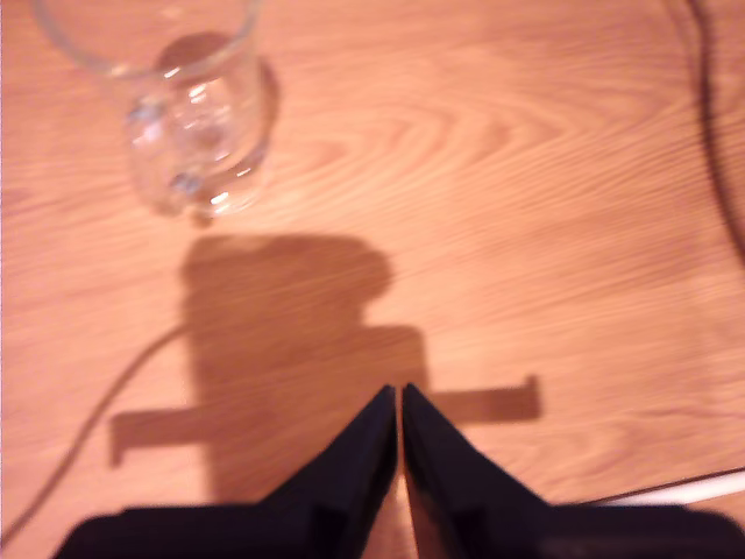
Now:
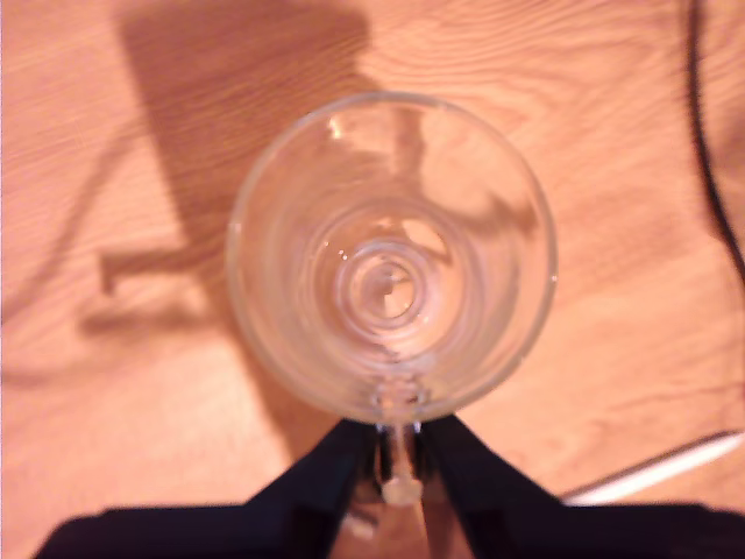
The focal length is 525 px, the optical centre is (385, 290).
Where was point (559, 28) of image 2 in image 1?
[590, 73]
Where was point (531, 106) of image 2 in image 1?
[564, 125]
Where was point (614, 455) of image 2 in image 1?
[645, 468]
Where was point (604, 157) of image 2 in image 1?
[630, 176]
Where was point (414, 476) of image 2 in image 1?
moved
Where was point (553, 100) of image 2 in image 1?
[584, 124]
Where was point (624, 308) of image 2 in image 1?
[652, 312]
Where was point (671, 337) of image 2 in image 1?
[700, 350]
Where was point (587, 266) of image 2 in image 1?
[614, 266]
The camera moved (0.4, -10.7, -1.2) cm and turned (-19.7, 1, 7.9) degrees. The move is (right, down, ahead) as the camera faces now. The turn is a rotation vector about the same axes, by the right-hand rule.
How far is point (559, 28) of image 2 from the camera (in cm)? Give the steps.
In image 1: (590, 73)
Lens distortion: small
Without the rotation = (590, 73) rotated by (19.7, -1, -7.9) degrees = (577, -218)
Parallax in y = -218 - 28 = -246 px
Pixels from centre = -218 - 290 = -508 px
Depth = (focal length * move down - pixels from centre * move ahead) / parallax = (525 * (-10.7) - (-508) * (-1.2)) / (-246) = (-5617.5 - 609.6) / (-246) = -6227.1 / (-246) = 25.3 cm
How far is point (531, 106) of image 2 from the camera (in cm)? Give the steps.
In image 1: (564, 125)
Lens distortion: small
Without the rotation = (564, 125) rotated by (19.7, -1, -7.9) degrees = (546, -135)
Parallax in y = -135 - 106 = -241 px
Pixels from centre = -135 - 290 = -425 px
Depth = (focal length * move down - pixels from centre * move ahead) / parallax = (525 * (-10.7) - (-425) * (-1.2)) / (-241) = (-5617.5 - 510) / (-241) = -6127.5 / (-241) = 25.4 cm
